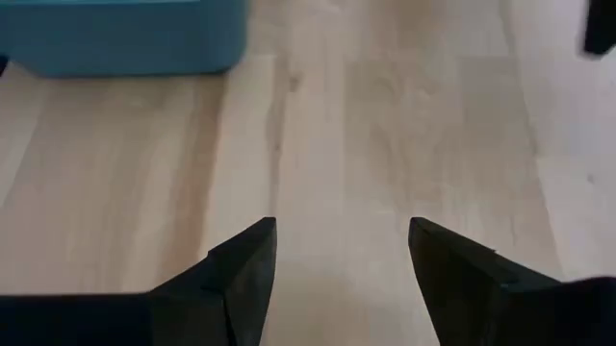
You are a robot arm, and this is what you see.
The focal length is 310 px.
So which is further, the surface at (504, 282) or the surface at (85, 48)? Reply in plain English. The surface at (85, 48) is more distant.
So which is further, the surface at (393, 275) or the surface at (272, 135)? Reply in plain English. The surface at (272, 135) is more distant.
Tell me the distance from the viewpoint to the surface at (513, 176). Report lengths in m. Reply in plain English. Roughly 0.223 metres.
Is the surface at (500, 185) less than 0.5 metres away from where the picture was taken? (Y/N) Y
